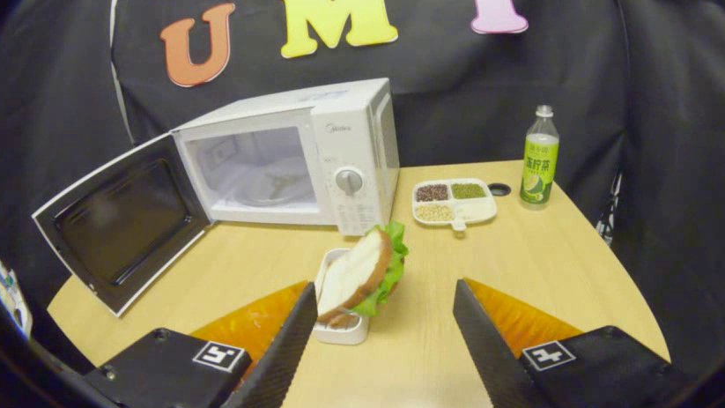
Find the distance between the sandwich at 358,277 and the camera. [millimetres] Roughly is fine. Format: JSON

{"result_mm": 286}

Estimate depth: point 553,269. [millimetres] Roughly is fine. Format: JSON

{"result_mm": 340}

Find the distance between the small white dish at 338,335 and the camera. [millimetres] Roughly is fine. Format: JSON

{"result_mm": 291}

